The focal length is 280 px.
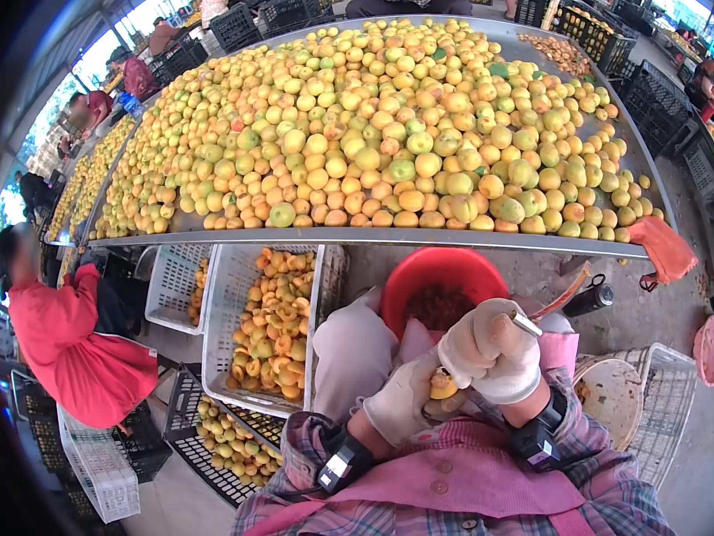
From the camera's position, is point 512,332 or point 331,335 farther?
point 331,335

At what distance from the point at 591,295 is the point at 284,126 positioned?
919mm

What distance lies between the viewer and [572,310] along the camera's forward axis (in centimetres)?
66.9

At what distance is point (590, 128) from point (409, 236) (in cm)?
68.0

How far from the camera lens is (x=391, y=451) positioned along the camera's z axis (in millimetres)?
272

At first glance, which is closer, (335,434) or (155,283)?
(335,434)

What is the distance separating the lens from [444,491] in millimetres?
180

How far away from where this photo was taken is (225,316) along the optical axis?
76.7cm

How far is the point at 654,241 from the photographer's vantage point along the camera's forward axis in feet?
1.042

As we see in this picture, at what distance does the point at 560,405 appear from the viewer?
0.656 feet

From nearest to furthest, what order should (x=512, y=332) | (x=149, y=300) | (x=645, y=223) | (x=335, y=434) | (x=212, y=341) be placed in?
(x=512, y=332), (x=335, y=434), (x=645, y=223), (x=212, y=341), (x=149, y=300)

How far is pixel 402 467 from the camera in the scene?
222 millimetres

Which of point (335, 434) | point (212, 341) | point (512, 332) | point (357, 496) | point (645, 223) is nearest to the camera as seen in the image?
point (512, 332)

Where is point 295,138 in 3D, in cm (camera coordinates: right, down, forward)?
(-14.1, -27.8, 54.0)

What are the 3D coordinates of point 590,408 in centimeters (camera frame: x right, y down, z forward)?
(70.7, 45.1, 53.2)

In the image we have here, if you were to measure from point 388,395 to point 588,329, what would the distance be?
85.1 centimetres

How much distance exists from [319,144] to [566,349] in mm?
591

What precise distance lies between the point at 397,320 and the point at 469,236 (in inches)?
11.89

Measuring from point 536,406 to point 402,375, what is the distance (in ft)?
0.479

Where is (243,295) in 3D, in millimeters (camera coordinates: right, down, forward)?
(-383, 90, 862)

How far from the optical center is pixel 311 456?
0.846ft

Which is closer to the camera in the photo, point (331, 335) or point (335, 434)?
point (335, 434)

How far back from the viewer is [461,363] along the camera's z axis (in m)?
0.221
